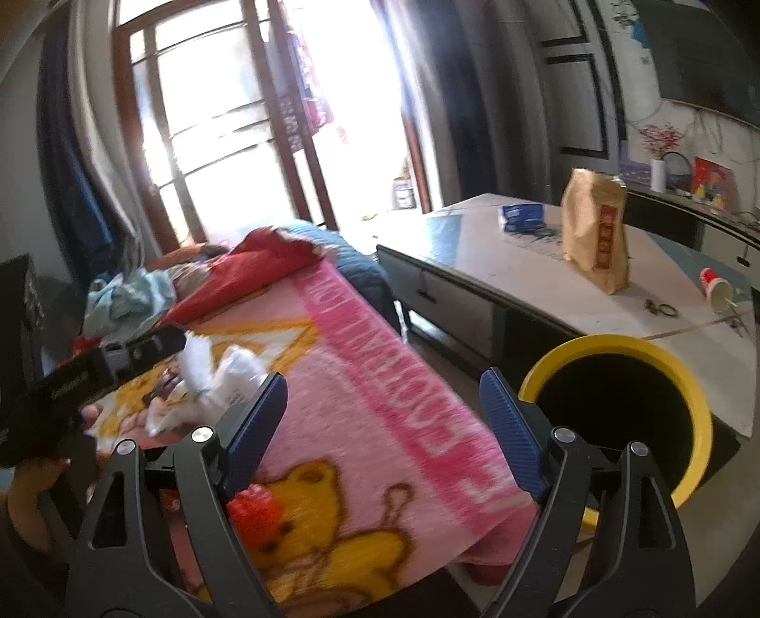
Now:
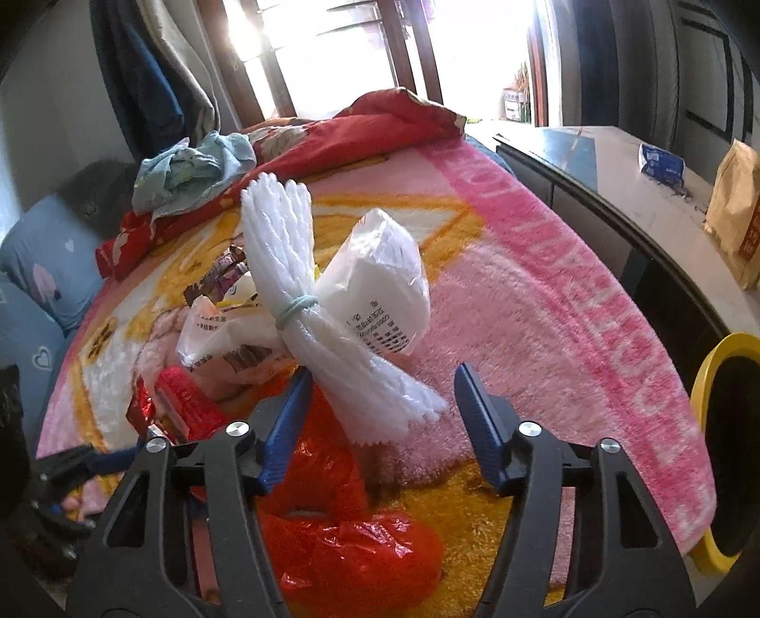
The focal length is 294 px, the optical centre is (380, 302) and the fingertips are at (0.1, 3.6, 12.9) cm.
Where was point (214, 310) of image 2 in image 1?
[164, 405]
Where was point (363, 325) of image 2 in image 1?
[234, 400]
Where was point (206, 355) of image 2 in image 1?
[162, 429]
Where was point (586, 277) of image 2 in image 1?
[380, 353]
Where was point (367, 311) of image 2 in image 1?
[234, 395]
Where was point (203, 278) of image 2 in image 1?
[152, 390]
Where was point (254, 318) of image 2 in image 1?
[186, 407]
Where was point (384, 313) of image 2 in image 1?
[242, 394]
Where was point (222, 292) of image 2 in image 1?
[166, 395]
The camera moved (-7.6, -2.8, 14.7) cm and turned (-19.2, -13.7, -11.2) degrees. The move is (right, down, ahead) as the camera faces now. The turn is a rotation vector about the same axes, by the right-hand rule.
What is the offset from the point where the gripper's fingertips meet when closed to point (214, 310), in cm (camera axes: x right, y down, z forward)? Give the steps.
In image 1: (164, 405)
Lens distortion: too large to triangulate
Depth ≈ 16.9 cm
Right of the camera ≈ -10.8 cm
Down from the camera ≈ 0.5 cm
From the fingertips = (right, down, depth) - fingertips = (-10.8, 0.5, 16.9) - (0.1, 3.6, 12.9) = (-10.9, -3.1, 4.0) cm
If I closed now, would that point be between the fingertips? no
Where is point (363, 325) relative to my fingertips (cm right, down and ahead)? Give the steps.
In image 1: (234, 400)
Lens distortion: too large to triangulate
Depth ≈ 13.8 cm
Right of the camera = (x - centre x) * depth / focal length = (363 - 380) * 13.8 / 294 = -0.8 cm
Down from the camera = (y - centre y) * depth / focal length = (325 - 302) * 13.8 / 294 = 1.1 cm
From the fingertips = (right, down, depth) - fingertips = (-0.8, 1.1, 13.8) - (0.1, 3.6, 12.9) = (-0.9, -2.5, 0.9) cm
If I closed now, would that point be between the fingertips? no
